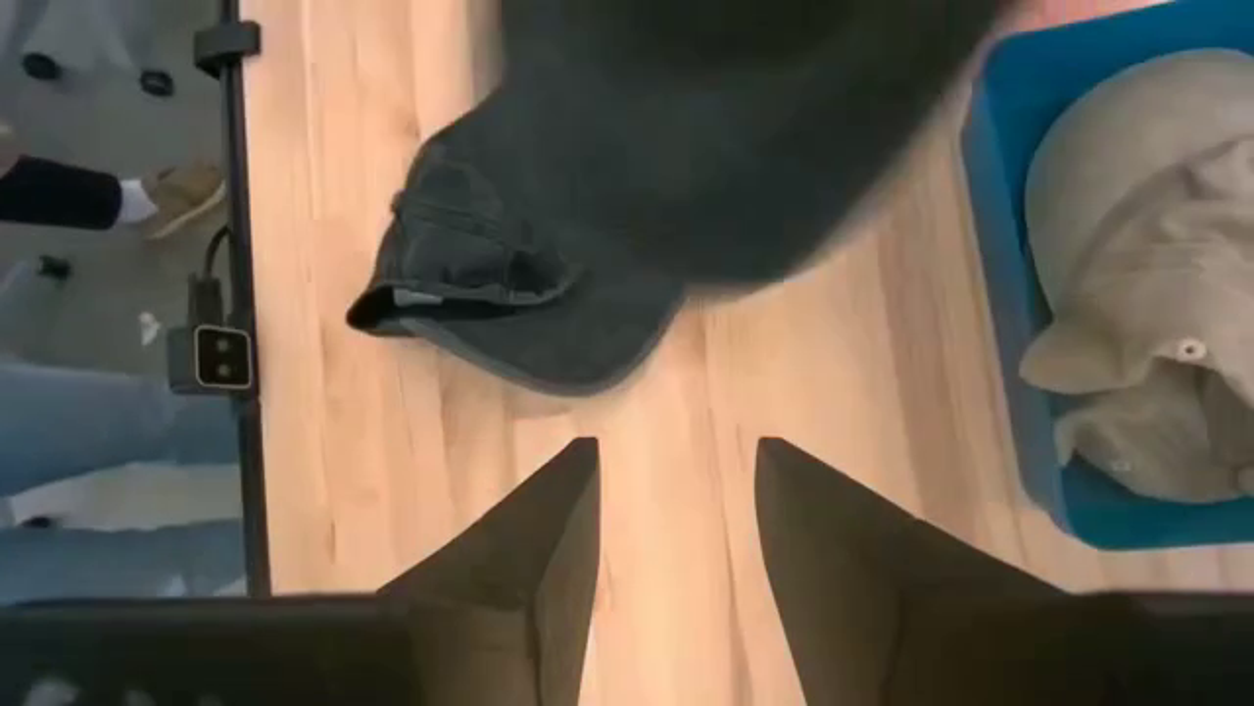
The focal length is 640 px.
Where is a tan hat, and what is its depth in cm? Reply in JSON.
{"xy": [1139, 197], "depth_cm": 28.8}
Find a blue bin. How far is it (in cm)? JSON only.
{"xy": [1047, 65], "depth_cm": 33.3}
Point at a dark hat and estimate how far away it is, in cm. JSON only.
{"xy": [551, 320], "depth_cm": 40.8}
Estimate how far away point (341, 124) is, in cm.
48.0
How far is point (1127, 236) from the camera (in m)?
0.272
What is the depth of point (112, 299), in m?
1.587
